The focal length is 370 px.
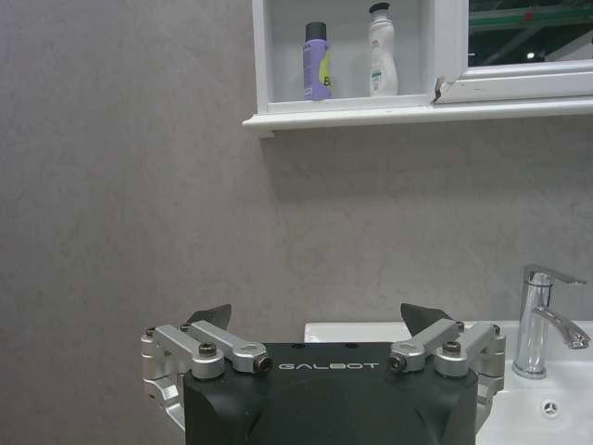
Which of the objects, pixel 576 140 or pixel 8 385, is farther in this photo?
pixel 8 385

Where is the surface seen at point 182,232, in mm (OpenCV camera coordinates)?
(-224, 12, 710)

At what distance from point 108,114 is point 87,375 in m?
0.548

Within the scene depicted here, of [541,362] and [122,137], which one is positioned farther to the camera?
[122,137]

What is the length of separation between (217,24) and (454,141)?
478 millimetres

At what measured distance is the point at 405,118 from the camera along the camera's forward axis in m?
0.542

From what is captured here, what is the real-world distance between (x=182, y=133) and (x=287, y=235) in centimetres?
27.7

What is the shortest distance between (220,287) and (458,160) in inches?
19.86

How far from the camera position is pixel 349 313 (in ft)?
2.293

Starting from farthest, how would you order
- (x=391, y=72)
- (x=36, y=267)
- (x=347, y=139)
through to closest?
(x=36, y=267) > (x=347, y=139) > (x=391, y=72)

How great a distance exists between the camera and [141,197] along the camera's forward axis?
0.708m

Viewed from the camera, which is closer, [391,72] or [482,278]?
[391,72]

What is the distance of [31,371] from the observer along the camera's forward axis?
77.6 centimetres

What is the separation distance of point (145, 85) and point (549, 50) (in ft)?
2.268

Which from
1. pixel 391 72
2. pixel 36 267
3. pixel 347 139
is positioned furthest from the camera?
pixel 36 267

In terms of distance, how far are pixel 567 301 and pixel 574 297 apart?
0.015m

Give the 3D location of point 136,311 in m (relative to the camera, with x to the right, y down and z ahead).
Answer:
(-0.330, 0.176, 0.740)

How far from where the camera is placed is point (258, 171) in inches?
26.85

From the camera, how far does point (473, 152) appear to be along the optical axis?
2.101 ft

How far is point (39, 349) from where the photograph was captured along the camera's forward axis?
0.768 meters

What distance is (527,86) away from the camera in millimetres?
517

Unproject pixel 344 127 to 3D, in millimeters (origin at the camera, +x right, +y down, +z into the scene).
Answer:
(84, -179, 657)

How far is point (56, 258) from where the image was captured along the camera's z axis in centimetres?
73.9
